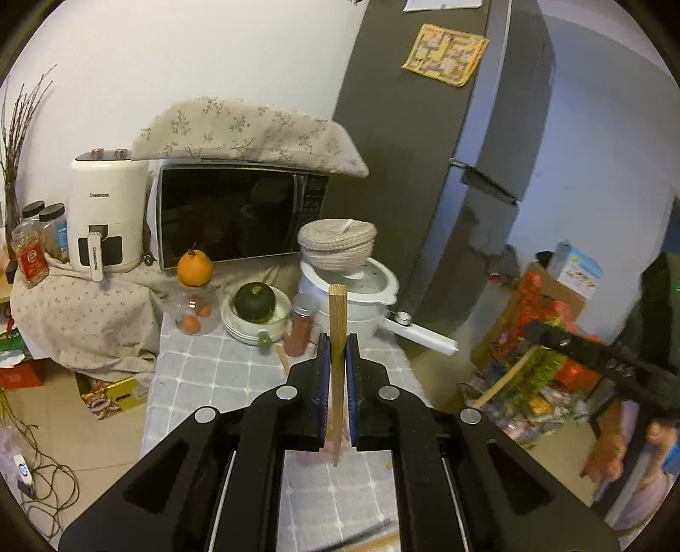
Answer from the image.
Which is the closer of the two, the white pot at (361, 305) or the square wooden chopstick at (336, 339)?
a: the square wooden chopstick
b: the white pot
a
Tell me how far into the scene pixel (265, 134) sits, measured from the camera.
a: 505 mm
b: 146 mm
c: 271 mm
a
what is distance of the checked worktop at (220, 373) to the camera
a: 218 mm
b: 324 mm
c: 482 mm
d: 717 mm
c
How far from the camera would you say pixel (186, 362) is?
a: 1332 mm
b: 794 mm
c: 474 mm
c
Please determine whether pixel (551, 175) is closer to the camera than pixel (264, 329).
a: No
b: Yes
a
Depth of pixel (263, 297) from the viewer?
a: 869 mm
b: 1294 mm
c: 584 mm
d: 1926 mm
c
